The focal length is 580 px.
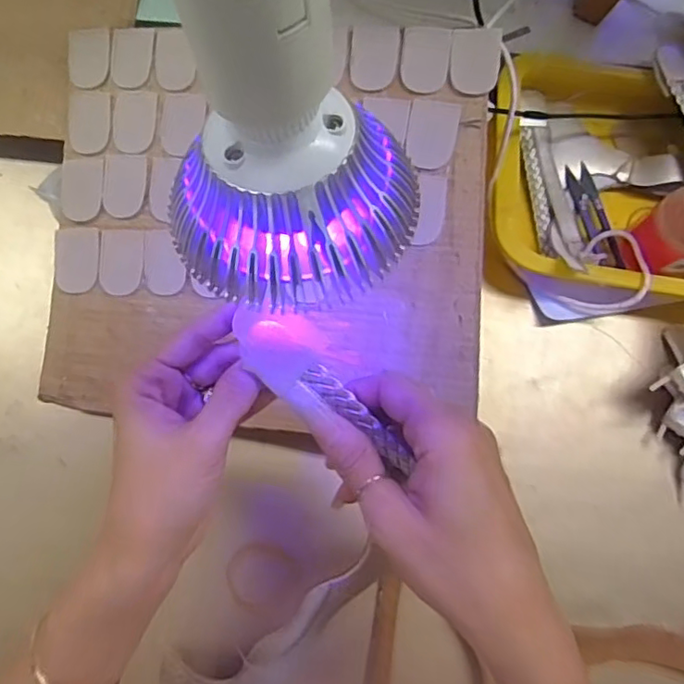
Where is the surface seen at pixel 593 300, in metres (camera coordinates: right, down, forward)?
(0.188, -0.036, 0.465)

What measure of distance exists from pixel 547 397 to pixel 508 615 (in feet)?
0.771

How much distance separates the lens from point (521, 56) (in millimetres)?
477

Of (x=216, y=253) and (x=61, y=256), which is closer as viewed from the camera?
(x=216, y=253)

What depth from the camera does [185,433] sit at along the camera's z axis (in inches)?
10.68

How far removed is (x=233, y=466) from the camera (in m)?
0.419

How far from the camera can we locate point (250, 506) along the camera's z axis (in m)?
0.419

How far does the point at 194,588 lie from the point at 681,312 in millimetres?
421

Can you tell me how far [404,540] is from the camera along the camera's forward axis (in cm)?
26.5

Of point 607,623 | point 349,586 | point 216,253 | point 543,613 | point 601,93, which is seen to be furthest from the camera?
point 601,93

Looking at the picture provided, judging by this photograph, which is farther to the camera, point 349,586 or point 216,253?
point 349,586

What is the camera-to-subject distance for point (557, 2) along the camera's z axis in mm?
497

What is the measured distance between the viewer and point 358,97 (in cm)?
39.4

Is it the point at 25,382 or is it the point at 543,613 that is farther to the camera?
the point at 25,382

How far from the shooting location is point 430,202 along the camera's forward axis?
15.43 inches

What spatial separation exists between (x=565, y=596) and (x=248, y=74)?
1.407ft

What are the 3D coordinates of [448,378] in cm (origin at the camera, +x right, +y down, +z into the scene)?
(6.7, 2.0, 39.5)

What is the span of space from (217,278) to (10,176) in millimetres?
334

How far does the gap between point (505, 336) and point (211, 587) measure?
277 millimetres

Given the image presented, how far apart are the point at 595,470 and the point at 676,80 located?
315mm

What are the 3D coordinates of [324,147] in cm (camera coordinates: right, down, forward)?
(-0.5, -5.9, 16.7)

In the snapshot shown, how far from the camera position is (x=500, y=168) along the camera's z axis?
17.59 inches

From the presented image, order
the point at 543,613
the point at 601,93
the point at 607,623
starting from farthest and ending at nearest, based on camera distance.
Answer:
the point at 601,93, the point at 607,623, the point at 543,613
